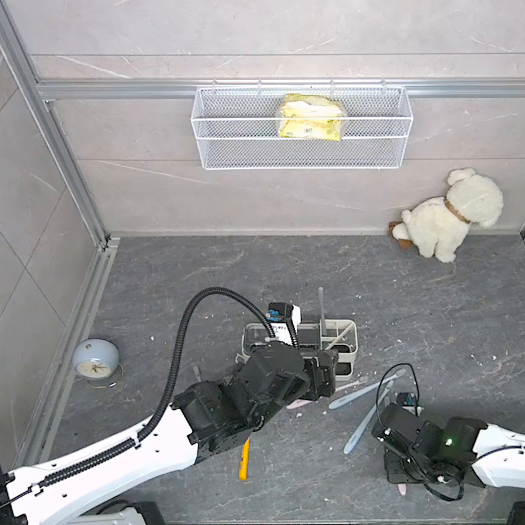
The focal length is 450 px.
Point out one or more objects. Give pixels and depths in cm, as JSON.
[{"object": "white plush dog toy", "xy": [439, 226], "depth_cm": 111.3}, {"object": "yellow packet in basket", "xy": [305, 114], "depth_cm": 89.1}]
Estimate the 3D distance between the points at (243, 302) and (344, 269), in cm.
56.5
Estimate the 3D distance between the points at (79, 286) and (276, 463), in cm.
70.9
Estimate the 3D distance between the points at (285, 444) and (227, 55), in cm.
77.7
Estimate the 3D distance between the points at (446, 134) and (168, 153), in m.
0.652
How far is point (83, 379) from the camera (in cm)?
95.4
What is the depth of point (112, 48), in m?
0.887
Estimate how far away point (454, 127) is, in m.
1.021
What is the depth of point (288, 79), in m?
0.931
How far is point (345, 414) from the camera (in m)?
0.911
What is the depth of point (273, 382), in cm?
55.2
